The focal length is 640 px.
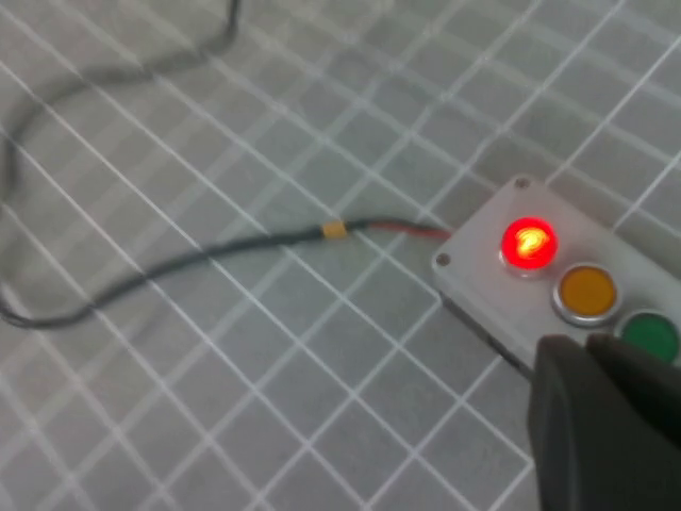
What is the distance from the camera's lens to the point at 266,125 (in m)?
0.462

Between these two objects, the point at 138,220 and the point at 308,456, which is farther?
the point at 138,220

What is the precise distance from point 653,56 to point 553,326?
0.695 feet

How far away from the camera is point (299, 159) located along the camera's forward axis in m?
0.444

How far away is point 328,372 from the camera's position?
0.379m

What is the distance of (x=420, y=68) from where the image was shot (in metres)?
0.447

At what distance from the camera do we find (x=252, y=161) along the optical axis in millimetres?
453

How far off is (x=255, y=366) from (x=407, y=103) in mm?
203

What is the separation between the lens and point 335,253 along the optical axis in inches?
16.09

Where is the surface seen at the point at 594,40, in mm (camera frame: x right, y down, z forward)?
(170, -144, 419)

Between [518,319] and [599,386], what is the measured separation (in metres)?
0.221

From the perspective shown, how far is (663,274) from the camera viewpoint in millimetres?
302

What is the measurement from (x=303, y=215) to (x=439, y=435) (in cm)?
16.6

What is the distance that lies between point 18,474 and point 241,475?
14.8 cm

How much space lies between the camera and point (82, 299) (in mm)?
444

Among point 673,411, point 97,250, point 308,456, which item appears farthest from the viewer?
point 97,250

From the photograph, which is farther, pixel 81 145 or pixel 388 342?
pixel 81 145

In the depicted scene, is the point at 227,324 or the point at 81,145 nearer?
the point at 227,324

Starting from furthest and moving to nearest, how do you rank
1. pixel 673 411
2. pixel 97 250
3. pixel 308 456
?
1. pixel 97 250
2. pixel 308 456
3. pixel 673 411

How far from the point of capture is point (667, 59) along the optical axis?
401mm

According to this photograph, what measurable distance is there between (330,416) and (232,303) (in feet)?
0.325

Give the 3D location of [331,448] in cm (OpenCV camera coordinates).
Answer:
(0.0, 10.4, 36.1)

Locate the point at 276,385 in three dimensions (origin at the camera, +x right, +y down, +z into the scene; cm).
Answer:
(-3.3, 7.4, 38.3)
